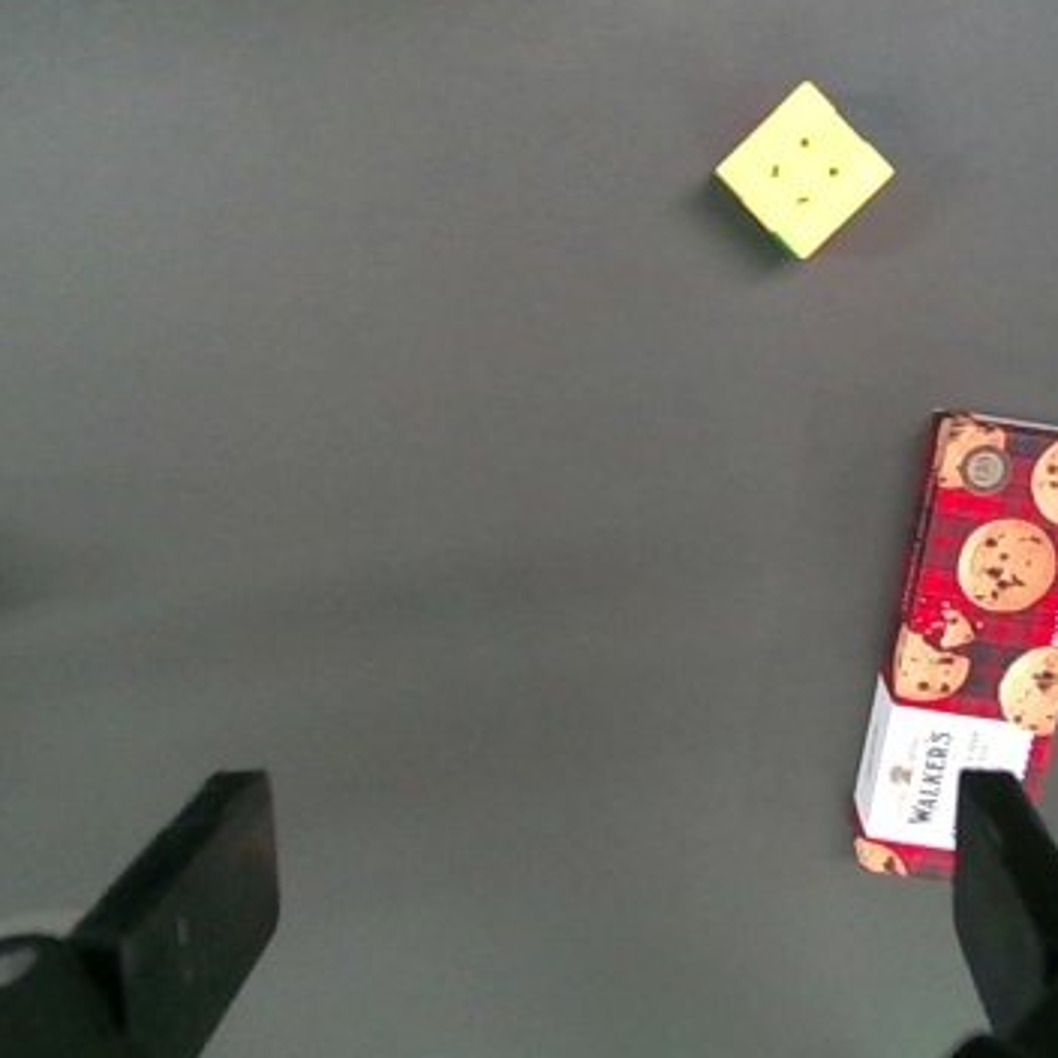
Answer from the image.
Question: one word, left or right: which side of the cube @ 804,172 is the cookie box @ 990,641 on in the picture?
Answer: right

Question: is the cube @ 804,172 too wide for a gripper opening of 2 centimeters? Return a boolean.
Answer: true

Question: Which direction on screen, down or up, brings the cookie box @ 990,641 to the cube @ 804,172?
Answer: up

